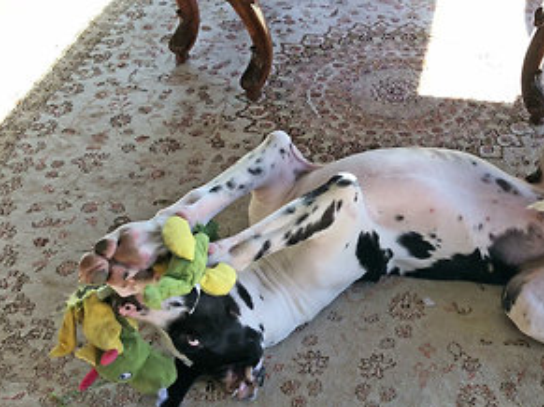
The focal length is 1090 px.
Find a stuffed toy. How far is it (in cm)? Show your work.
Position in the image: (111, 344)
Endpoints: (66, 307), (165, 387)
Size in the image = √((165 - 66)² + (387 - 307)²) = 127 px
Physical size ≈ 22.5 cm
Distance = focal length · physical size / size in the image = 1090 · 22.5 / 127 = 193.1 cm
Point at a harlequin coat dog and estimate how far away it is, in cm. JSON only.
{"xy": [429, 236], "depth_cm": 220.7}
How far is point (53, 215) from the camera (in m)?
2.513
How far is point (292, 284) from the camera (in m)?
2.179
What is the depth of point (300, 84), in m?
2.959
